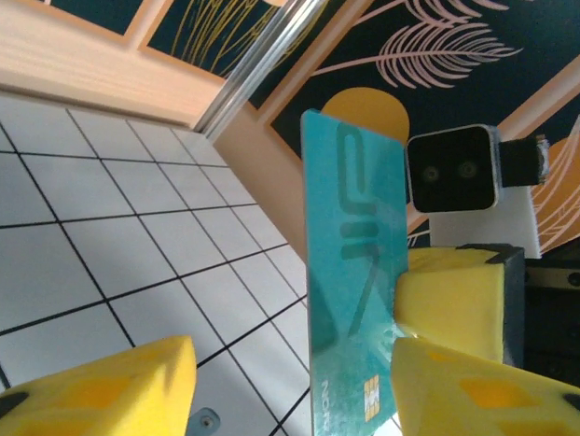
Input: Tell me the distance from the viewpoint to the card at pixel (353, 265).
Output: Around 10.0 cm.
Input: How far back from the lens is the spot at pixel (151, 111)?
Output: Around 68.4 cm.
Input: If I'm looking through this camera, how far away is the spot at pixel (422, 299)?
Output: Around 11.6 cm.
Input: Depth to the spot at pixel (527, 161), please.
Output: Around 17.8 cm.
